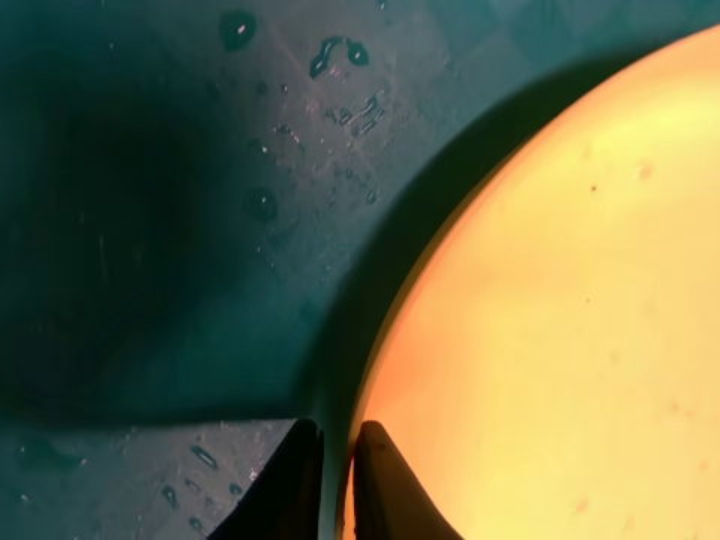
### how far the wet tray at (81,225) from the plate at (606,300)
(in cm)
About 11.5 centimetres.

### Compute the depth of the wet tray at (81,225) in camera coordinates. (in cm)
About 8.4 centimetres.

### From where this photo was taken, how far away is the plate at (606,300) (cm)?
About 11.9 centimetres.

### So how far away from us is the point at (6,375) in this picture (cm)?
About 8.6 centimetres.

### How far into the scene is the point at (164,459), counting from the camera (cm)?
About 9.9 centimetres.

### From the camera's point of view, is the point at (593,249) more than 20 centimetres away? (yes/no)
No.

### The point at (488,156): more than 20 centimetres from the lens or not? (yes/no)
No.

